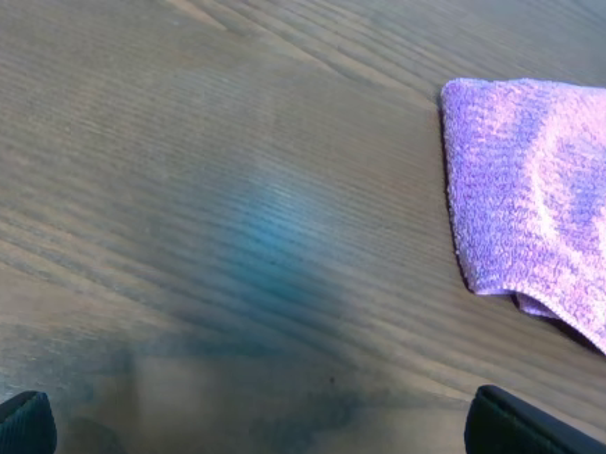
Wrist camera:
Q1. right shift needed to reach the soft lilac terry cloth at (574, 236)? Reply YES or NO.
A1. YES.

Q2. How far should the end effector advance along its axis to be level with the soft lilac terry cloth, in meters?
A2. Around 0.151 m to go.

